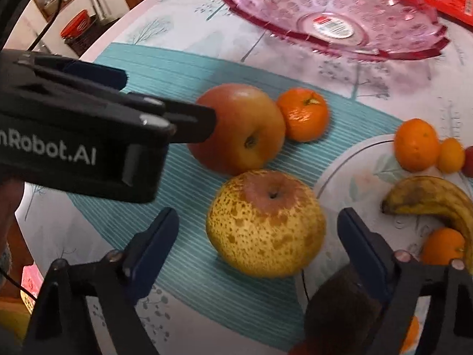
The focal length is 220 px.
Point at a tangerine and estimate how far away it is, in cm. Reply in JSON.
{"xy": [302, 114], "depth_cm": 16.0}
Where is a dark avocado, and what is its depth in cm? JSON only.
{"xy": [344, 308], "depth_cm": 9.3}
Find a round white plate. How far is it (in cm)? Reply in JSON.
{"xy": [358, 182], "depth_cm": 16.8}
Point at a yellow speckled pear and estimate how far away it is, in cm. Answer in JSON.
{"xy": [265, 223], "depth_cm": 10.5}
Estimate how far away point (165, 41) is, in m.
0.28
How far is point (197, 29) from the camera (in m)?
0.28
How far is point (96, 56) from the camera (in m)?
0.30
